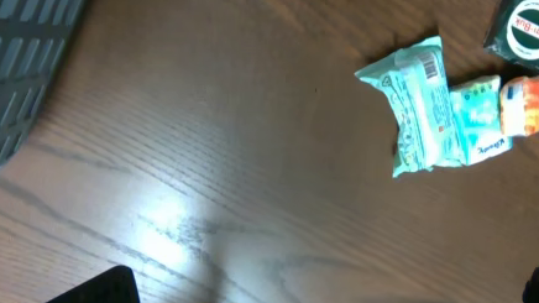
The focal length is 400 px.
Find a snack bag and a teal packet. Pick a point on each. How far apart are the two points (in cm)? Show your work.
Snack bag: at (529, 93), depth ~ 35.6 cm
Teal packet: at (406, 74), depth ~ 34.5 cm
Difference in the image plane ~ 11.4 cm
Depth difference = 35.6 - 34.5 = 1.1 cm
Total distance = sqrt(difference in the image plane**2 + depth difference**2) = sqrt(11.4**2 + 1.1**2) = 11.5 cm
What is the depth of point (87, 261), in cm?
36.0
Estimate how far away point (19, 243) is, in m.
0.347
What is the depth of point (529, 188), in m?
0.431
